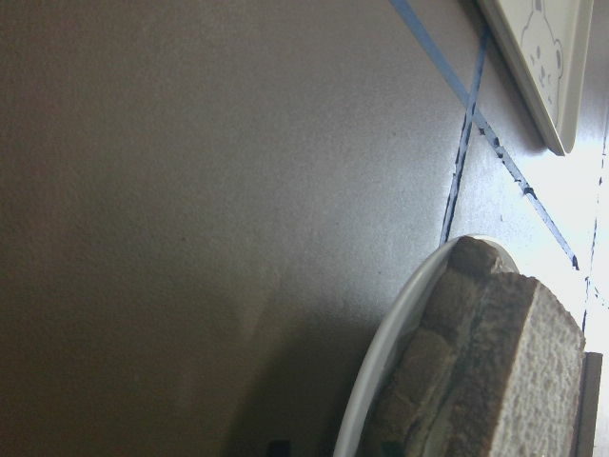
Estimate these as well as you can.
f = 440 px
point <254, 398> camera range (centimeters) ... 15.0
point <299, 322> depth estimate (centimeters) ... 16.4
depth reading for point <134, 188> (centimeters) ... 11.7
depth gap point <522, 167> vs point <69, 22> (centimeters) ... 23.9
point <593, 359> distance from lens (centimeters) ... 54.7
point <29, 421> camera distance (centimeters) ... 10.0
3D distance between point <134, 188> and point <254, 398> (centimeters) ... 8.0
